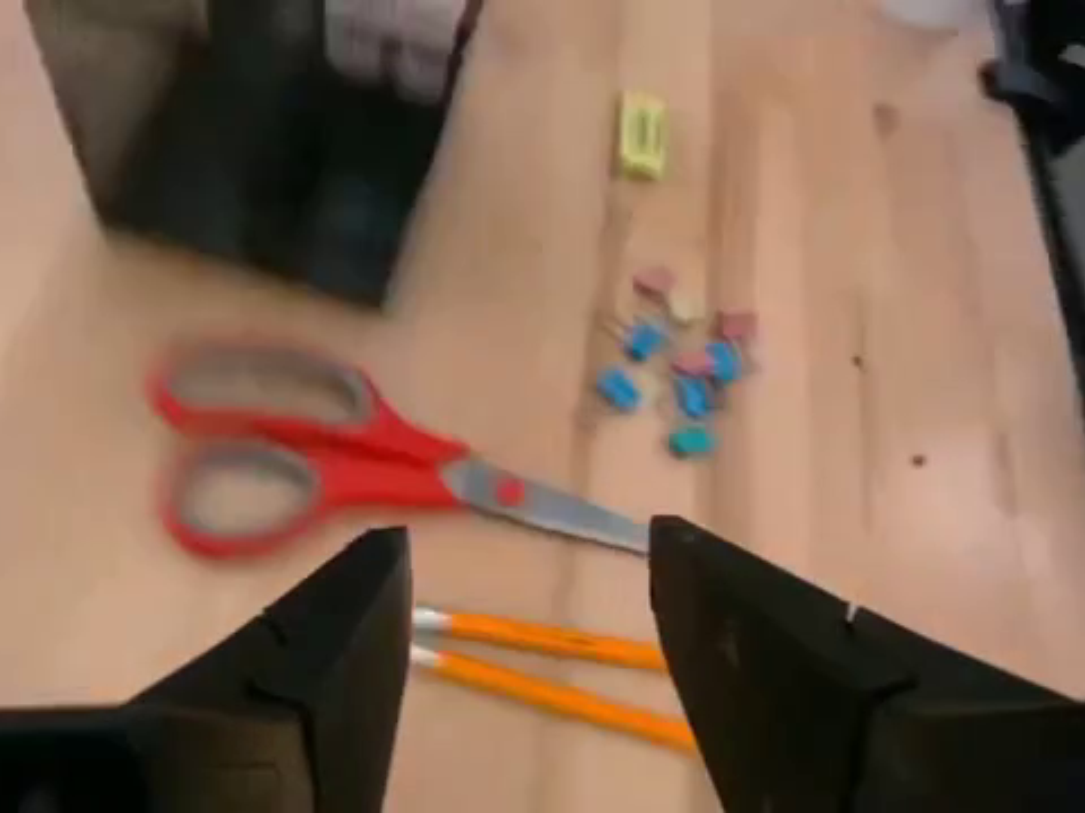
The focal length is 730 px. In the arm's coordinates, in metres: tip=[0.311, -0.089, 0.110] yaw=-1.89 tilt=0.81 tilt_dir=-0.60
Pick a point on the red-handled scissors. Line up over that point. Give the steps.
Red-handled scissors: pixel (333, 455)
Where the gripper would land: (373, 643)
Gap right in the image ≈ -0.017 m
Gap up in the image ≈ 0.058 m
Image right, in the arm's axes = (cos(yaw), sin(yaw)) = (cos(-1.89), sin(-1.89)) = (-0.314, -0.949)
Image up, in the arm's axes = (-sin(yaw), cos(yaw)) = (0.949, -0.314)
Move = gap right × image right + gap up × image up = -0.017 × (-0.314, -0.949) + 0.058 × (0.949, -0.314) = (0.060, -0.002) m
Target = tip + move = (0.311, -0.089) + (0.060, -0.002) = (0.371, -0.091) m
Distance to move = √(0.060² + (-0.002)²) = 0.060 m
Lined up before moving (within 0.02 m)? 0.060 ≥ 0.02, so no
